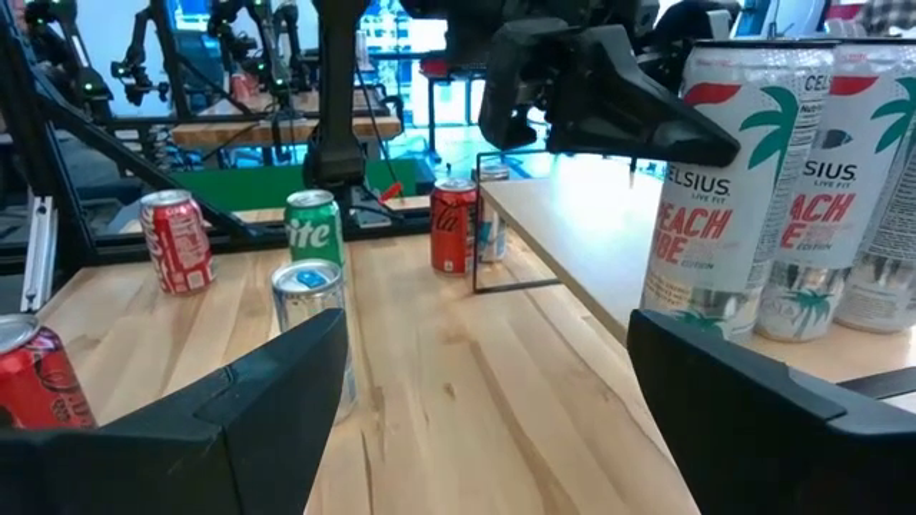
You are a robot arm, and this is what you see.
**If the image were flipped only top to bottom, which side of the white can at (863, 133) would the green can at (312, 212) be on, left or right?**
Left

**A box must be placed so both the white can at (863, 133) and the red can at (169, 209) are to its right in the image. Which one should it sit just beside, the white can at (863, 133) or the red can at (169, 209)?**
The red can

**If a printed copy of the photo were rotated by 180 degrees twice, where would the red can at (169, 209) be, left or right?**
Left

